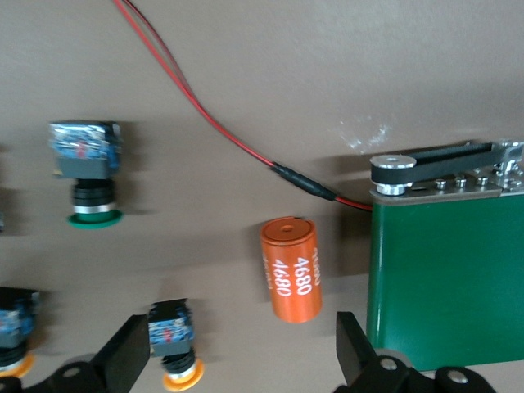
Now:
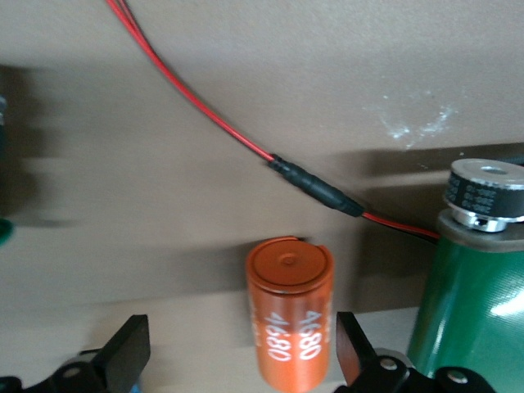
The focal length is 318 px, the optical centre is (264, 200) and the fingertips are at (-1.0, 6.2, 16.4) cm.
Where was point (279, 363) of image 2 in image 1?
[284, 298]
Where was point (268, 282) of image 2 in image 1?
[274, 240]
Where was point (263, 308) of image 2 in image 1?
[271, 258]
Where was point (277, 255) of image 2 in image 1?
[280, 227]
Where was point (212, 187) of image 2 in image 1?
[237, 186]
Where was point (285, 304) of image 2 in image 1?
[284, 252]
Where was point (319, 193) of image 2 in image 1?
[304, 185]
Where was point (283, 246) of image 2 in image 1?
[284, 222]
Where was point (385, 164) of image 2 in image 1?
[348, 165]
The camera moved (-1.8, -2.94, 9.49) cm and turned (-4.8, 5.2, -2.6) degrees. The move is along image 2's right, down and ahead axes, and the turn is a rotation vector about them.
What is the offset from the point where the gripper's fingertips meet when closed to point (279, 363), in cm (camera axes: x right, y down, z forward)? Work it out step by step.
Match in image 1: (284, 298)
Lens distortion: small
Corrected for the turn = (284, 298) rotated by (4.8, -5.2, 2.6) degrees = (251, 270)
Parallax in y = 270 − 363 = -93 px
Pixels from centre = 270 − 200 = 70 px
Depth = (focal length × move down − pixels from centre × move ahead) ÷ parallax = (318 × (-2.94) − 70 × 9.49) ÷ (-93) = (-934.92 − 664.3) ÷ (-93) = -1599.22 ÷ (-93) = 17.2 cm
Right of the camera = (x − centre x) × depth ÷ focal length = (279 − 264) × 17.2 ÷ 318 = 0.8 cm
Down from the camera = (y − centre y) × depth ÷ focal length = (363 − 200) × 17.2 ÷ 318 = 8.8 cm
From the fingertips = (right, down, depth) − fingertips = (0.8, 8.8, 17.2) − (-1.0, 6.2, 16.4) = (1.8, 2.6, 0.8) cm
Is that point where the fingertips would close? no
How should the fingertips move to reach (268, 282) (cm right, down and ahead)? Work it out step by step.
Match in image 1: (274, 240)
Lens distortion: small
Corrected for the turn = (274, 240) rotated by (4.8, -5.2, 2.6) degrees = (244, 213)
Parallax in y = 213 − 282 = -69 px
Pixels from centre = 213 − 200 = 13 px
Depth = (focal length × move down − pixels from centre × move ahead) ÷ parallax = (318 × (-2.94) − 13 × 9.49) ÷ (-69) = (-934.92 − 123.37) ÷ (-69) = -1058.29 ÷ (-69) = 15.3 cm
Right of the camera = (x − centre x) × depth ÷ focal length = (268 − 264) × 15.3 ÷ 318 = 0.2 cm
Down from the camera = (y − centre y) × depth ÷ focal length = (282 − 200) × 15.3 ÷ 318 = 3.9 cm
From the fingertips = (right, down, depth) − fingertips = (0.2, 3.9, 15.3) − (-1.0, 6.2, 16.4) = (1.2, -2.3, -1.1) cm
Is that point where the fingertips would close? no
